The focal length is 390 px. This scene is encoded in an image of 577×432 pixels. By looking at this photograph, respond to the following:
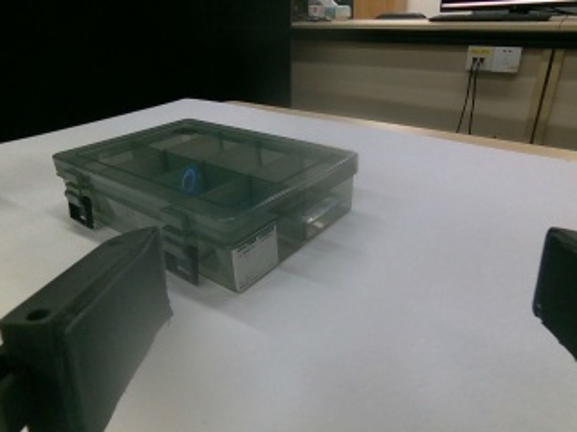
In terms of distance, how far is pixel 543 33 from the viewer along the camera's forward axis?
118.3cm

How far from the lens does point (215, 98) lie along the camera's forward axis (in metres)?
1.147

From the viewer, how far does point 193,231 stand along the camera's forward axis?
220 millimetres

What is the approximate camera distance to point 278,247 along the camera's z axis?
23.9 cm

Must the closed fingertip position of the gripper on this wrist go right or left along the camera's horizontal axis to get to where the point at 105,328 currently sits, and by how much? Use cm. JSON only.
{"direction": "left", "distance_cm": 4.7}

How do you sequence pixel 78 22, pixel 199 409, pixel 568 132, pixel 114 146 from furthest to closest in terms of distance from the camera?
1. pixel 568 132
2. pixel 78 22
3. pixel 114 146
4. pixel 199 409

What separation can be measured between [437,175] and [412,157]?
0.049 meters

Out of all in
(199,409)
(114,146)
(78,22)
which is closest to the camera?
(199,409)

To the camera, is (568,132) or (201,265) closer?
(201,265)

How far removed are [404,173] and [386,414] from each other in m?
0.253

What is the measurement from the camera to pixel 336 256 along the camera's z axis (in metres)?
0.253

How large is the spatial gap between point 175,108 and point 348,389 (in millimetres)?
581

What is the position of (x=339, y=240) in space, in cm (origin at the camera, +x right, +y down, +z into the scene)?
(3.6, 1.7, 26.9)

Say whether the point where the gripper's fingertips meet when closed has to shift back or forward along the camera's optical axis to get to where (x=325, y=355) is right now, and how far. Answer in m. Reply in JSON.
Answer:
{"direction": "forward", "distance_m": 0.070}

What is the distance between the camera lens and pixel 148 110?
651 mm

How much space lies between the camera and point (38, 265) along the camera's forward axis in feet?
0.866

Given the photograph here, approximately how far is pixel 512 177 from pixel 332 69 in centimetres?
143.2

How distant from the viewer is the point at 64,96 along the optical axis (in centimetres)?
81.9

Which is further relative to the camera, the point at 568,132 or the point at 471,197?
the point at 568,132

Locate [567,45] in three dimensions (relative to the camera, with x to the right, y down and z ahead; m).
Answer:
(0.877, -0.537, 1.169)

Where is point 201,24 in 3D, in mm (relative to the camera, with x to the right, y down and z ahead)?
(-229, -507, 1045)

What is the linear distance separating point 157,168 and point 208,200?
0.412 feet

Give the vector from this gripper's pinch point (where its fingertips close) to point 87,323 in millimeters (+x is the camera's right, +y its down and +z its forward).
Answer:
(-48, 11, -48)

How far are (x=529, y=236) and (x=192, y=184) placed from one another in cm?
24.2

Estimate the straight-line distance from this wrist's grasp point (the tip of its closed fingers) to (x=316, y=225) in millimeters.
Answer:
157

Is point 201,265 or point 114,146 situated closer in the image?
point 201,265

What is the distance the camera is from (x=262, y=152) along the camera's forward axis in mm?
344
